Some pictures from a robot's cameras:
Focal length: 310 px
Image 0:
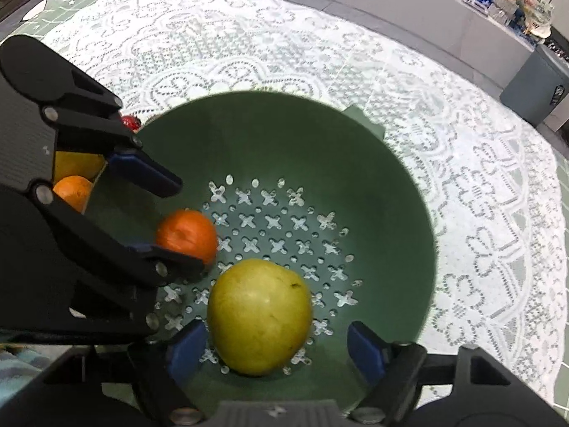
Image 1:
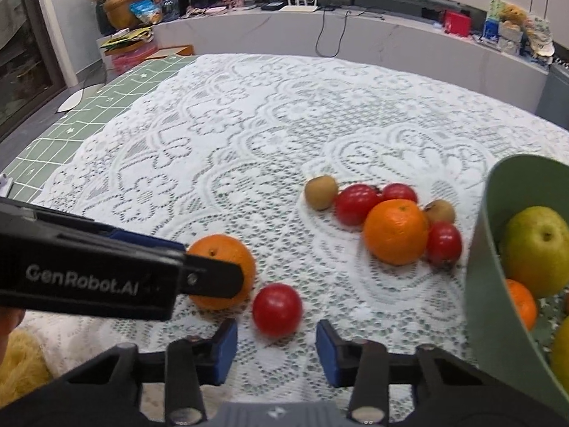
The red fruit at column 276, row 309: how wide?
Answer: Edge to edge, the red fruit at column 276, row 309 spans 1.2 inches.
